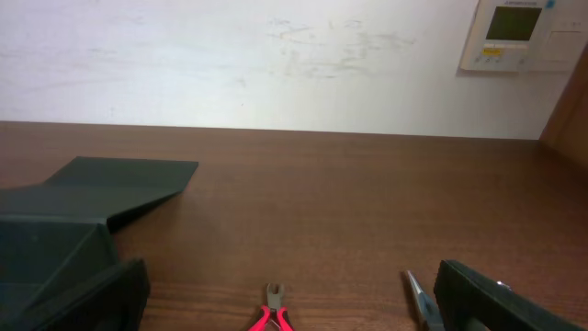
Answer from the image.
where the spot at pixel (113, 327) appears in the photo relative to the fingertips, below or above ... below
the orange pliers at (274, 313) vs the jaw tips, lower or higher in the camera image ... lower
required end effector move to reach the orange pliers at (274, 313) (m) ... left 0.02, down 0.15, forward 0.11
